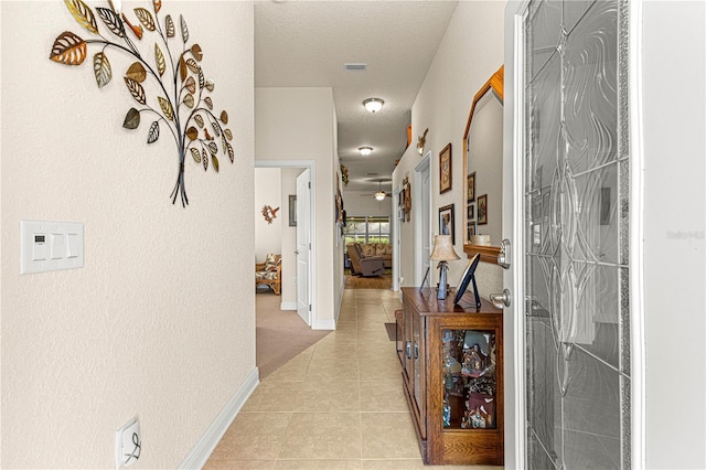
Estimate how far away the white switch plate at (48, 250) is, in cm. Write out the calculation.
Edges: (20, 247), (84, 247)
True span ~ 15.4 cm
Apparent span = 84 - 20 = 64 px
Focal length ~ 370 px
Distance = focal length * true span / apparent span = 370 * 15.4 / 64 = 89.0 cm
